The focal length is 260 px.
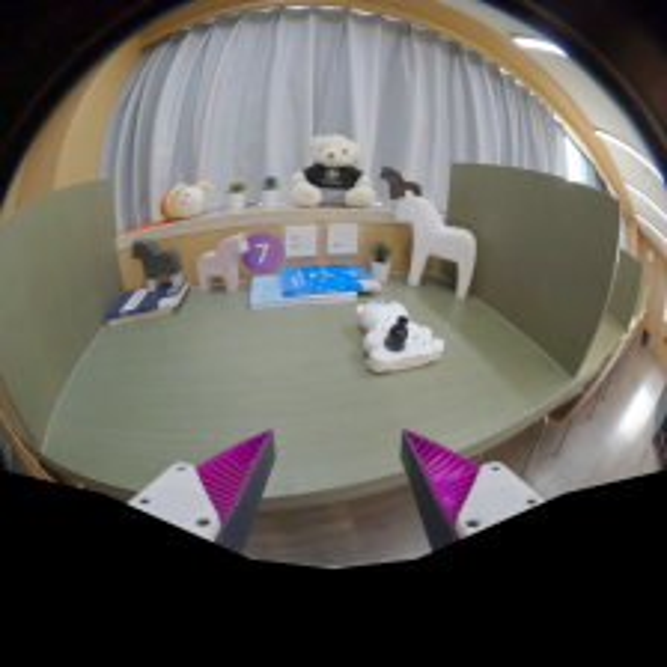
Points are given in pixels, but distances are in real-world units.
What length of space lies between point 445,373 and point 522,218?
1.395 ft

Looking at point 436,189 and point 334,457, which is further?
point 436,189

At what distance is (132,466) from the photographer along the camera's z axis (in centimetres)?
21.3

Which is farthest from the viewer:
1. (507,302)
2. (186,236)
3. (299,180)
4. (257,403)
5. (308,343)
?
(299,180)

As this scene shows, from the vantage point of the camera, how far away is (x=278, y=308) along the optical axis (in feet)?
1.853

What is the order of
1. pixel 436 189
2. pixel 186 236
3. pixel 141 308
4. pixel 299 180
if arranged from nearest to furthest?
pixel 141 308 < pixel 186 236 < pixel 299 180 < pixel 436 189

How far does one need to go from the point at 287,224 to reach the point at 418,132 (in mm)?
884

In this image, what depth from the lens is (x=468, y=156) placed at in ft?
3.334

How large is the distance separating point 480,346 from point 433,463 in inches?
16.89

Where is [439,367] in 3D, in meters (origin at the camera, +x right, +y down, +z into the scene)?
(0.175, 0.058, 0.408)

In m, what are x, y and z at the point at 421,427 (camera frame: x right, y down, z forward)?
(0.112, 0.121, 0.305)

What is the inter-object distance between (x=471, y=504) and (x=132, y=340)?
61.0 cm

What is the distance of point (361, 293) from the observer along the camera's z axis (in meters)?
0.638

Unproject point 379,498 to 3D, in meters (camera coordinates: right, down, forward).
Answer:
(0.183, 0.667, 0.881)

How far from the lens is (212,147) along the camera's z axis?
0.793 meters

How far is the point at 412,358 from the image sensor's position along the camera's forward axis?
0.390 metres

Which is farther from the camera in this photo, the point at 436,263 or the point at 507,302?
the point at 436,263

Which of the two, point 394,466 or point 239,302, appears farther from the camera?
point 239,302

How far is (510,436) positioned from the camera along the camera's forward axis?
30.6 cm

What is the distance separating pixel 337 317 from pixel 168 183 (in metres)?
0.915

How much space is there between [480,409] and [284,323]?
0.387 meters

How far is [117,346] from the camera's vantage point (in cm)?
41.3

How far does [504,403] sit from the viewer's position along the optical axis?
330 mm
